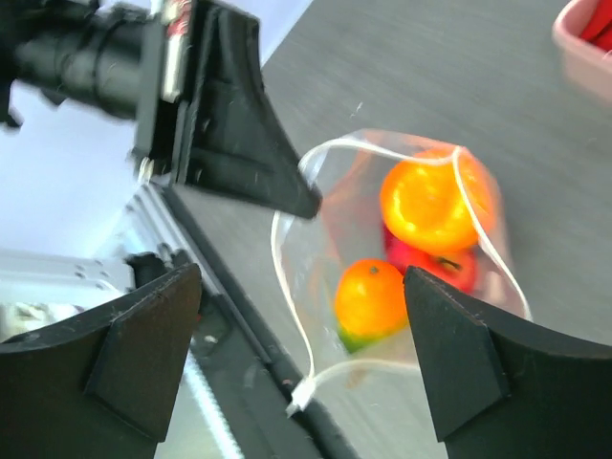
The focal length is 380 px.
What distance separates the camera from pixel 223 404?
55.2 centimetres

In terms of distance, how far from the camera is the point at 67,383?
0.222ft

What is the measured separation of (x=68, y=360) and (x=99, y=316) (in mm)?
24

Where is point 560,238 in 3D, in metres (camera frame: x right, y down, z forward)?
(0.266, 0.010, 0.390)

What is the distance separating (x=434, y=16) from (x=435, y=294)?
0.556 m

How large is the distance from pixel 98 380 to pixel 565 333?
1.389 ft

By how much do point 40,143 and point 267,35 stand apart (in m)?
0.448

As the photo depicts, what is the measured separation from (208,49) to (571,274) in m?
0.395

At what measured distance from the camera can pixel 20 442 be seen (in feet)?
0.204

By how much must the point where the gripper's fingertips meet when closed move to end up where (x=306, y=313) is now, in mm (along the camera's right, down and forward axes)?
(2, 37, 97)

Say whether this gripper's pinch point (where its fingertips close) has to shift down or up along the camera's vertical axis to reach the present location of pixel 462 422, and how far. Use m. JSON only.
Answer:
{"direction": "down", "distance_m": 0.031}

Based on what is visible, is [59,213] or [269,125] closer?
[269,125]

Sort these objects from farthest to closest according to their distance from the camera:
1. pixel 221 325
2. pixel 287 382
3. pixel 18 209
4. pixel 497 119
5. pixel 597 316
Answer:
pixel 18 209 → pixel 221 325 → pixel 287 382 → pixel 497 119 → pixel 597 316

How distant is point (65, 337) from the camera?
7.4 cm

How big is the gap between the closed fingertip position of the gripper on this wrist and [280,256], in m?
0.088

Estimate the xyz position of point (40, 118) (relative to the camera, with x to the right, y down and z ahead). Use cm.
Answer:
(-44.0, -18.3, 61.1)

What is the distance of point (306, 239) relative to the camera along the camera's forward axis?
24.8 cm

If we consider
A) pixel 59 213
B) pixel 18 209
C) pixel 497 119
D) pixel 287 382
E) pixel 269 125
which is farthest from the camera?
pixel 59 213

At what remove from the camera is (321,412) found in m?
0.480

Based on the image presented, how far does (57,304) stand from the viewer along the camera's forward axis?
17.53 inches

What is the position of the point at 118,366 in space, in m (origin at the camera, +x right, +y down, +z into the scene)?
(-0.044, 0.032, 0.086)

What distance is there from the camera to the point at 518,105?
1.463 ft

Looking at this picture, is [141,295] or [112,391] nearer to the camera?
[112,391]

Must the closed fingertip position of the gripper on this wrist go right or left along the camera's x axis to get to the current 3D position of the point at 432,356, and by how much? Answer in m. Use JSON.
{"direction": "right", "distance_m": 0.042}

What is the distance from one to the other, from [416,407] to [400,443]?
44 millimetres

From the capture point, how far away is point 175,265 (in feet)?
2.216

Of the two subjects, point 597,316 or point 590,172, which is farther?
point 590,172
